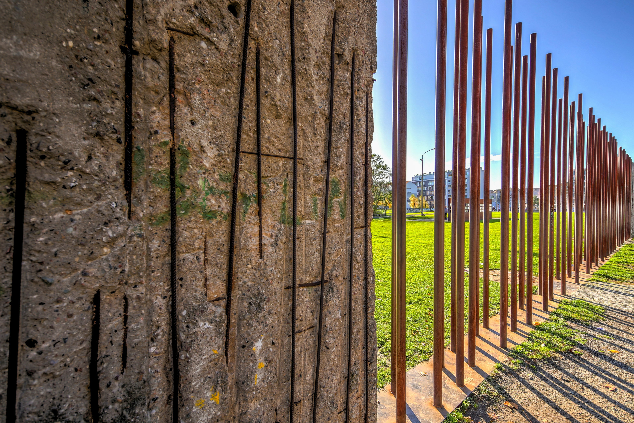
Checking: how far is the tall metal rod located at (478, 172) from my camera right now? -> The depth is 3.60 meters.
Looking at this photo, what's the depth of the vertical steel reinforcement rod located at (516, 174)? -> Close to 4.11 meters.
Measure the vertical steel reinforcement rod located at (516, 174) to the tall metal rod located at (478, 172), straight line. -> ~0.85 meters
